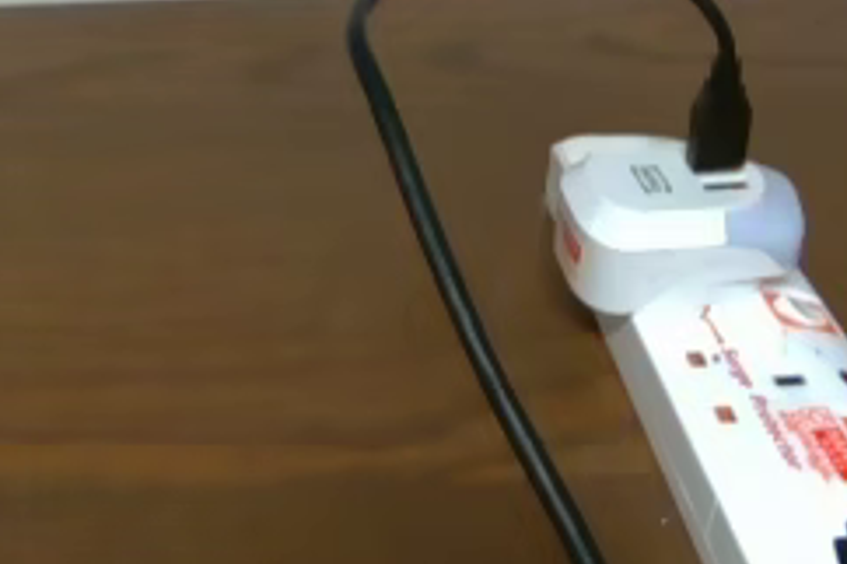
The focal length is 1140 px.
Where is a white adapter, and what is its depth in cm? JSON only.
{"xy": [778, 425], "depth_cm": 30.0}
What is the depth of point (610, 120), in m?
0.488
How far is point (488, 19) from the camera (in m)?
0.580
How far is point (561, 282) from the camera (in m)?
0.395
